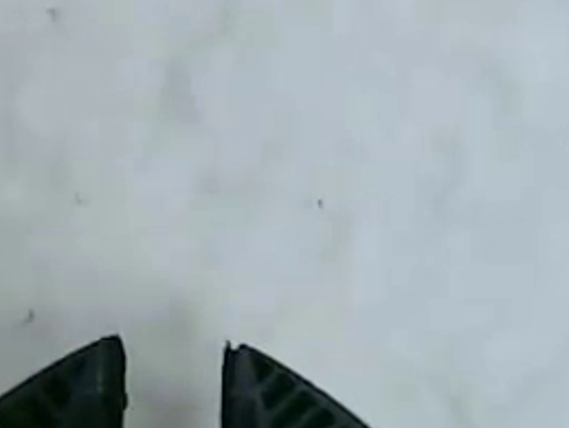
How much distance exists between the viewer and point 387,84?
0.174 metres

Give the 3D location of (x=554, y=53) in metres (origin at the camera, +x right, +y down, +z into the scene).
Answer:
(0.046, -0.028, 0.177)

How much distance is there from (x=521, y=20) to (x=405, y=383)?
0.216 ft

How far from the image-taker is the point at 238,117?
0.171 meters

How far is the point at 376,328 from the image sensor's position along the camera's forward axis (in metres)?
0.172

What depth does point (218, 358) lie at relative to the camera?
169mm

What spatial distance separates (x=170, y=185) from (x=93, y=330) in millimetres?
28

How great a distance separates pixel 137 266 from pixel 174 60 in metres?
0.036

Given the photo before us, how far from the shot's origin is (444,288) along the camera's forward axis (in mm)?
174

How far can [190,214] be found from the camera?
169 millimetres

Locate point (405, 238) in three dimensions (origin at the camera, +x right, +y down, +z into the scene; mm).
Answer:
(21, 4, 173)

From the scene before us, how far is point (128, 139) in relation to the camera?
169mm

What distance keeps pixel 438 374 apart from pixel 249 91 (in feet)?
0.192

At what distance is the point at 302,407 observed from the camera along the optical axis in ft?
0.396

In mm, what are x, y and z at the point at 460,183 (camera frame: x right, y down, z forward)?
(30, -5, 175)

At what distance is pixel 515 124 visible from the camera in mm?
176

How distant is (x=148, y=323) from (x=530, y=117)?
75 mm
